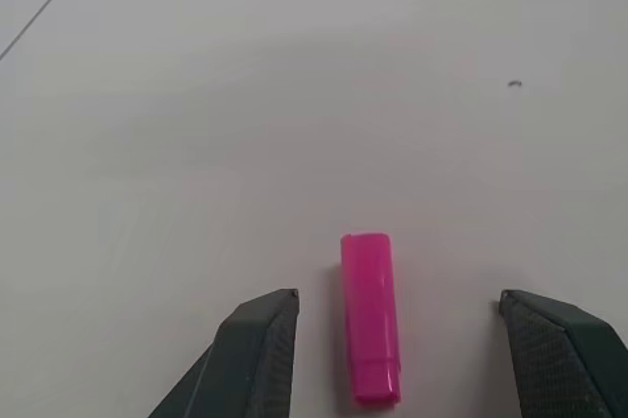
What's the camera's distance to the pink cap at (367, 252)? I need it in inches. Roughly 4.2 inches.
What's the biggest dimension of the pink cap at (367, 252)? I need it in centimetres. close to 3.4 centimetres
